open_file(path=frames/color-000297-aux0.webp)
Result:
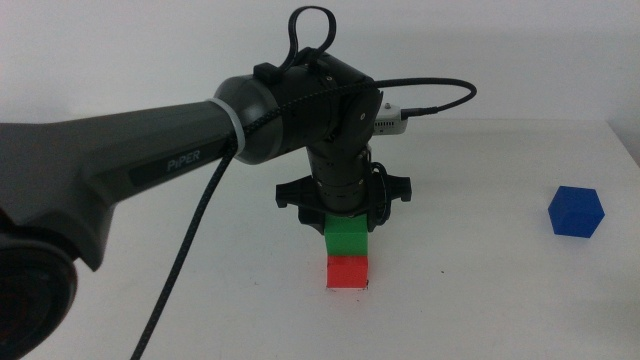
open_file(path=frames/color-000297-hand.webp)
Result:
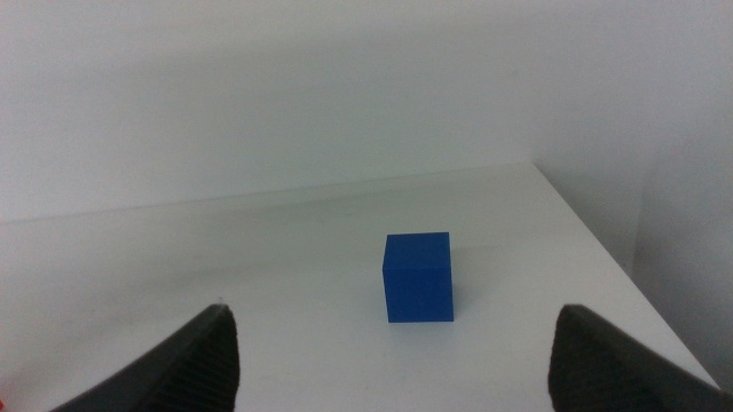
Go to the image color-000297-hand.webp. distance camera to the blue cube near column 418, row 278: 370 mm
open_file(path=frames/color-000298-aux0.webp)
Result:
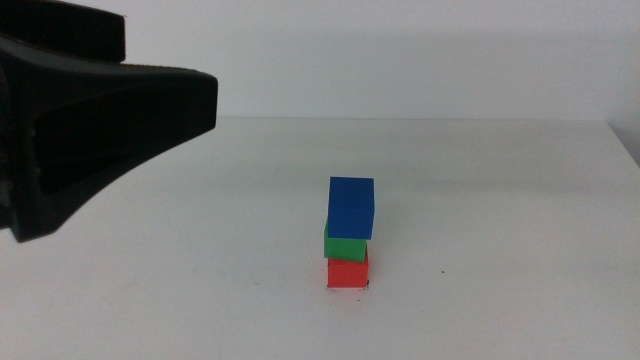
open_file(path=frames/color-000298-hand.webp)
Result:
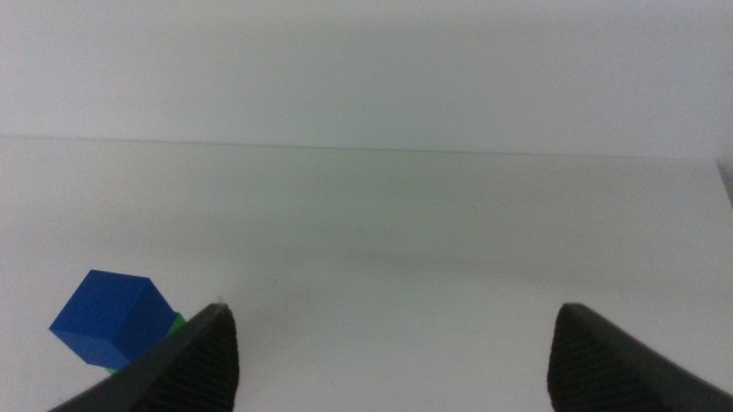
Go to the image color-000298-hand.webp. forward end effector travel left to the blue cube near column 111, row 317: 200 mm
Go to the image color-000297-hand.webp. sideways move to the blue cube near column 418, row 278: right by 31 mm
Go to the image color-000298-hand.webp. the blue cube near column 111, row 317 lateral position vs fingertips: left by 177 mm
